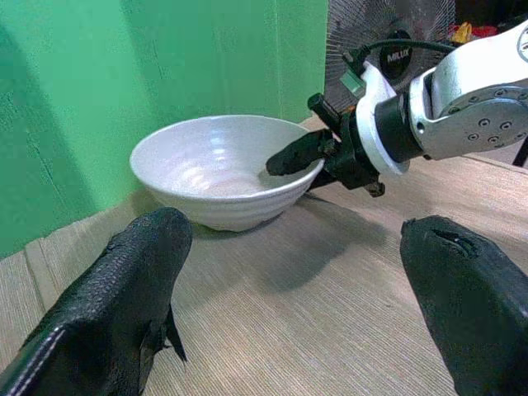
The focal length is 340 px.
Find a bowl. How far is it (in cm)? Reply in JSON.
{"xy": [200, 165], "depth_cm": 33.4}
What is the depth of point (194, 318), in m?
0.22
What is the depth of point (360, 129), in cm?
23.1
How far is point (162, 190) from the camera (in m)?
0.23
